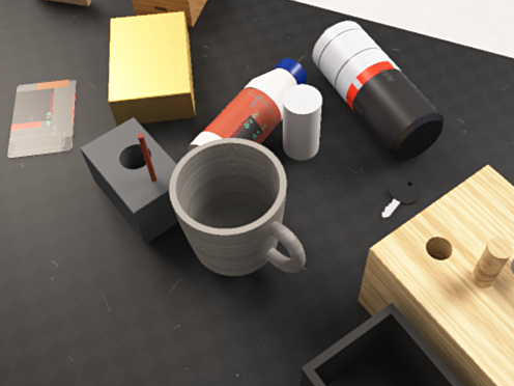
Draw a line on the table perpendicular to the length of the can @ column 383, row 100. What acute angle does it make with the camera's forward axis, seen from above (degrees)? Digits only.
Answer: 63
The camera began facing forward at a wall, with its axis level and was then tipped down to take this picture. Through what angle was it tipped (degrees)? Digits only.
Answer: 56
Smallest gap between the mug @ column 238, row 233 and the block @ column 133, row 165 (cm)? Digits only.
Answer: 0.3
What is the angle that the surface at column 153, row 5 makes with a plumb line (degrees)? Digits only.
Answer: 3
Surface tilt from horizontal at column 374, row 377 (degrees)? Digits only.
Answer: 0
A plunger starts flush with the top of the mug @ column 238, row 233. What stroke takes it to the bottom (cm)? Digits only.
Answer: 6.8
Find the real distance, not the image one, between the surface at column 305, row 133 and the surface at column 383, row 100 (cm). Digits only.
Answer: 7.0
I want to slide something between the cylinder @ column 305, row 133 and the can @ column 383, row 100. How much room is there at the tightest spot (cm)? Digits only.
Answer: 3.6
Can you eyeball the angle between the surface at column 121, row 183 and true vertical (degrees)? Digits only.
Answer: 90
